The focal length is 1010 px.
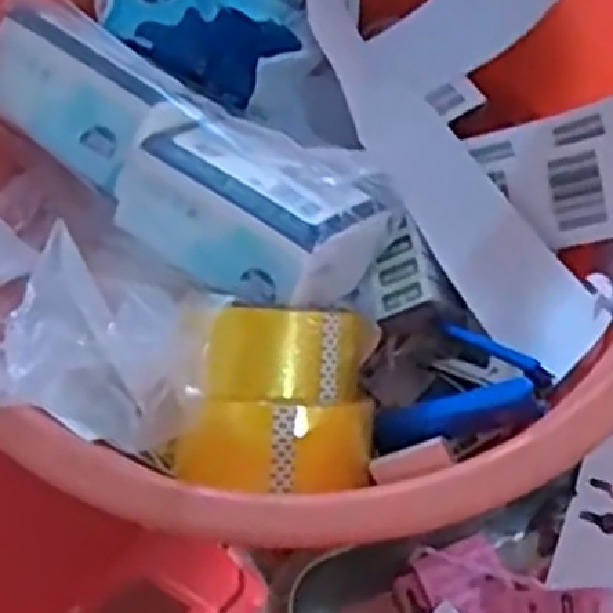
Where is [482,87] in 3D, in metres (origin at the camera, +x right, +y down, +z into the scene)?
(0.114, -0.142, 0.647)

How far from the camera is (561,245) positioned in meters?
0.595

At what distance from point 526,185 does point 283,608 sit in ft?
0.921

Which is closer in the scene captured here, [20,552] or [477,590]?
[477,590]

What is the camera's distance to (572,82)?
0.630 meters

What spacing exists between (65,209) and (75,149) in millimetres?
42

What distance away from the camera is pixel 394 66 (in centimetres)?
63.2

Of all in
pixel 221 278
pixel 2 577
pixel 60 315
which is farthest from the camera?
pixel 2 577

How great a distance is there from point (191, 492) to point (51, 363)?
0.282 feet

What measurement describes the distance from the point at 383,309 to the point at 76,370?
0.188m

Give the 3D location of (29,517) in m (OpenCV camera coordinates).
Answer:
(-0.246, 0.187, 0.912)

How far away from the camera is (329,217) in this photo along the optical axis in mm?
518

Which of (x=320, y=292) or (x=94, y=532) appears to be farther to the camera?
(x=94, y=532)

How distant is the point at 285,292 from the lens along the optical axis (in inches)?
20.36

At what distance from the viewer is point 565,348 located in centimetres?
53.3

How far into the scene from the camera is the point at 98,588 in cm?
89.6

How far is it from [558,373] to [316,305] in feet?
0.435

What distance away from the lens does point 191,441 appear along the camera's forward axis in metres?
0.531

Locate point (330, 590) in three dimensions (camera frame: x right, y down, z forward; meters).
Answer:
(0.014, 0.157, 0.565)

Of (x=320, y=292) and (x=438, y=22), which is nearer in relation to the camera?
(x=320, y=292)

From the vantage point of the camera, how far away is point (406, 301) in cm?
57.5

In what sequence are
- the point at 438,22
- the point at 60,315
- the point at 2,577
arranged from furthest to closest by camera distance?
the point at 2,577 → the point at 438,22 → the point at 60,315

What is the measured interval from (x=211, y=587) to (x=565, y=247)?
0.485 m
